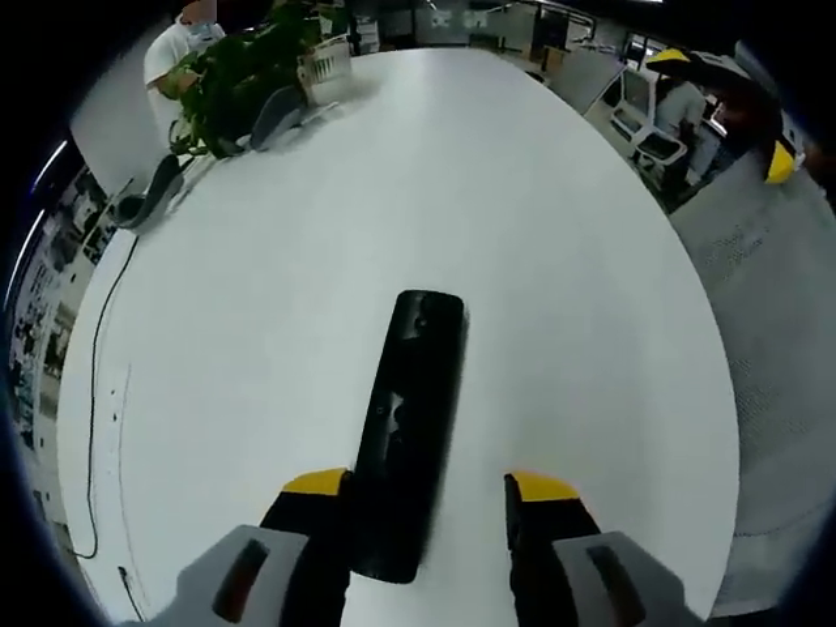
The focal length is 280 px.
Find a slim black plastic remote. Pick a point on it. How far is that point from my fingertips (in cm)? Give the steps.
Where the fingertips would meet: at (426, 442), depth ≈ 12.4 cm
Slim black plastic remote: at (405, 440), depth ≈ 12.0 cm
Ahead = object depth - fingertip depth = 12.0 - 12.4 = -0.4 cm
Right of the fingertips ≈ -1.0 cm
Down from the fingertips ≈ -0.3 cm
Straight-line distance = sqrt(ahead^2 + right^2 + down^2) = sqrt((-0.4)^2 + (-1.0)^2 + (-0.3)^2) = 1.1 cm
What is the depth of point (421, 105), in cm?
30.3
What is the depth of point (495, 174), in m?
0.216
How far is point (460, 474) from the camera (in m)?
0.125
